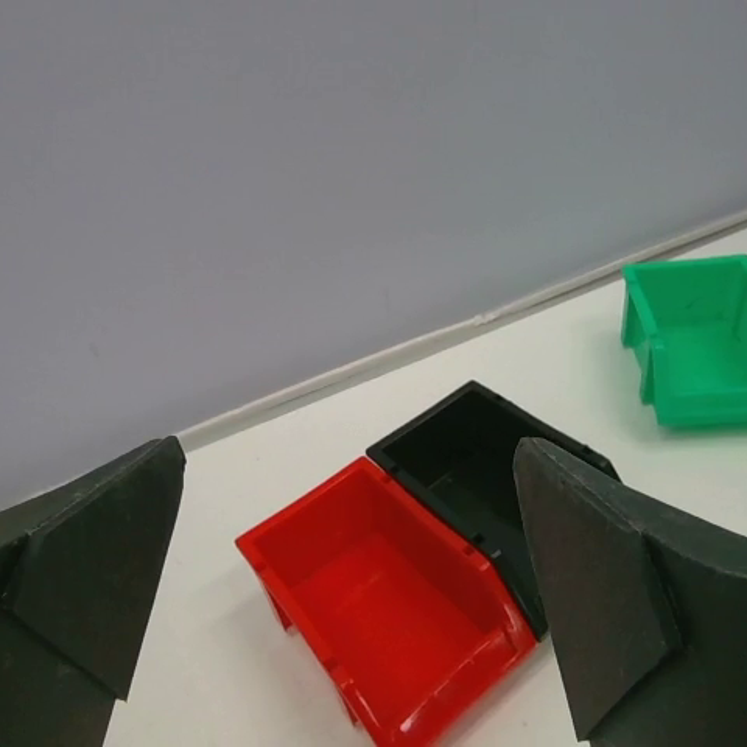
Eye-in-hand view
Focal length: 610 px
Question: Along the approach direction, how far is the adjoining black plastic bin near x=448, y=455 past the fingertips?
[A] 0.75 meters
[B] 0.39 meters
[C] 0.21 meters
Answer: [C]

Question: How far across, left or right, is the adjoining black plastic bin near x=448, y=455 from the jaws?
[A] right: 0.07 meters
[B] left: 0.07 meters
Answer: [A]

